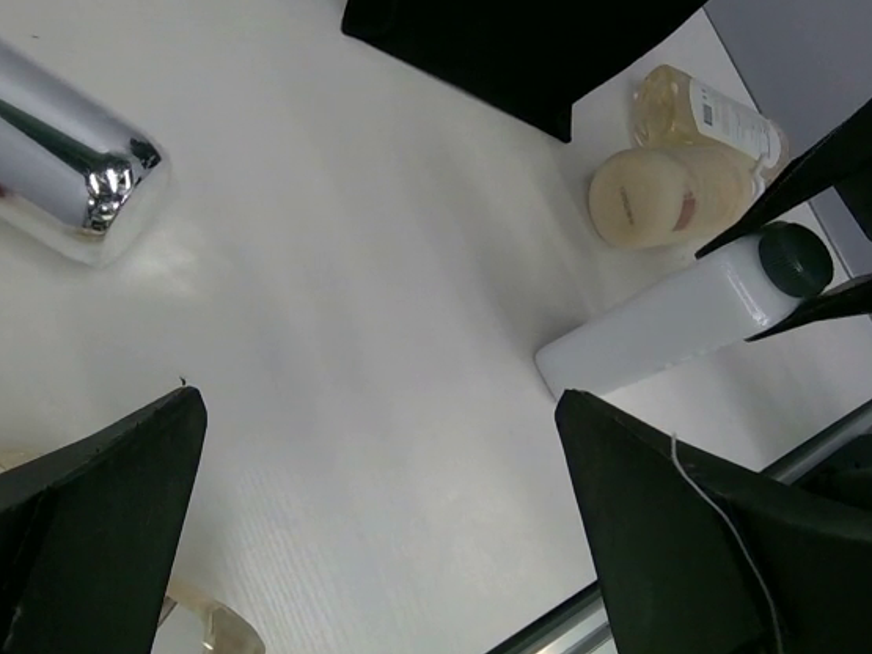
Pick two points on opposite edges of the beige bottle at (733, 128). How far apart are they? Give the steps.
Actual size ≈ 15.6 cm
Edge pixels: (635, 100), (788, 144)
Size in pixels = √((788 - 635)² + (144 - 100)²) = 159 px
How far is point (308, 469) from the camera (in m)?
0.343
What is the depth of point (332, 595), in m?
0.326
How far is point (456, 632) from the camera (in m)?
0.347
